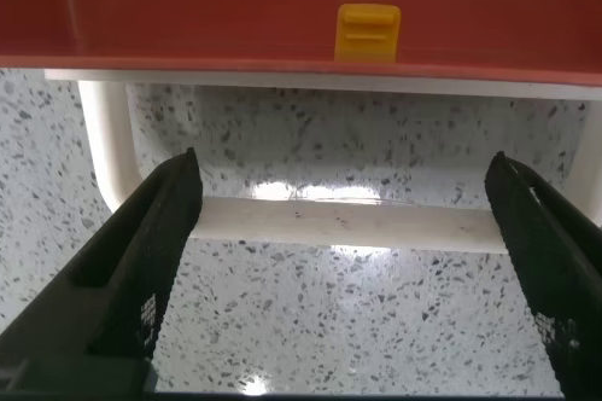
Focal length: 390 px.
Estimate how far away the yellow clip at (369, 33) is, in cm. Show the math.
True size ≈ 1.6 cm
Opposite edges: (335, 33), (398, 33)
Size in the image = 398 - 335 = 63 px
Depth = focal length × true size / size in the image = 390 × 1.6 / 63 = 9.9 cm
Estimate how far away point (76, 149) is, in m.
0.147
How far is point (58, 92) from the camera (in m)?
0.139
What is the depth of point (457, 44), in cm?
12.8
